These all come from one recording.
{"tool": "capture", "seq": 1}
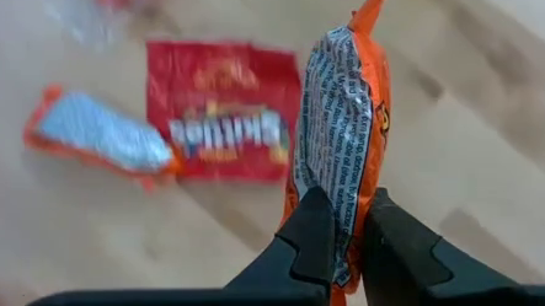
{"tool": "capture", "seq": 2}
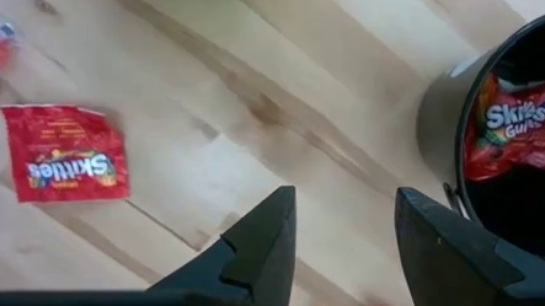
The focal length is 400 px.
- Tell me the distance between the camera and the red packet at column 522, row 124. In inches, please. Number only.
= 10
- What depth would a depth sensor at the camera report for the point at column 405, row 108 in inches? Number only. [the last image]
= 12
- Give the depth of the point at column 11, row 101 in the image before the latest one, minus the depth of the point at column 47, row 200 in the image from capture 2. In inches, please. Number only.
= -4
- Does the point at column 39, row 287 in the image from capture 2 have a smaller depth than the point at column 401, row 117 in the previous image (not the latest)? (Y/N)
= N
